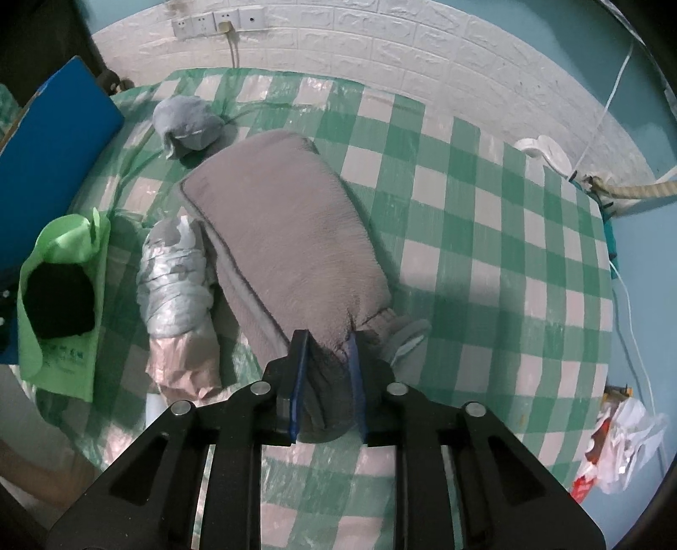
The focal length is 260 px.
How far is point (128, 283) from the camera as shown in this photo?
161 millimetres

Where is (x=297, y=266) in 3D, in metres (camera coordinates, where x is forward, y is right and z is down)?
(0.131, -0.015, -0.004)

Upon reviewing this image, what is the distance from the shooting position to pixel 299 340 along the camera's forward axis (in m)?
0.107

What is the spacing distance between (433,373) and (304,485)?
0.117m

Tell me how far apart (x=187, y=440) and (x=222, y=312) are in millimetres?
120

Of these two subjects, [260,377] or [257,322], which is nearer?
[257,322]

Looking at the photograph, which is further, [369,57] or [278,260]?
[369,57]

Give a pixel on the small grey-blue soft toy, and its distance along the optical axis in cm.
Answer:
(186,123), 15.5 cm

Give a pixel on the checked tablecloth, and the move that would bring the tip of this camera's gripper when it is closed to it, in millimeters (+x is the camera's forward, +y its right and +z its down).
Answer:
[466,212], offset (66, 116, -89)

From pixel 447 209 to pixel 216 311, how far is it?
192mm

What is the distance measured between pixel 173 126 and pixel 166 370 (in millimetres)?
172

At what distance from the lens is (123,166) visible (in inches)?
6.87

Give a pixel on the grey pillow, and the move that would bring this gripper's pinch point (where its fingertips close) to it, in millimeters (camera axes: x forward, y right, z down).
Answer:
(288, 237), offset (8, -22, -56)

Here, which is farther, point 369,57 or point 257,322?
point 369,57

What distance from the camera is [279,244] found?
0.449 feet

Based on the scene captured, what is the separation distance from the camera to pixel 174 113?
14.7 centimetres

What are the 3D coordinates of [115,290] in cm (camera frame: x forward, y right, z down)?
(15.7, -16.9, 1.3)

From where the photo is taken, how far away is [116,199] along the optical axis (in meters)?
0.169

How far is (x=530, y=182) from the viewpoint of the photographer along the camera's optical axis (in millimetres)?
196

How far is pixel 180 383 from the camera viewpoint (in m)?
0.125
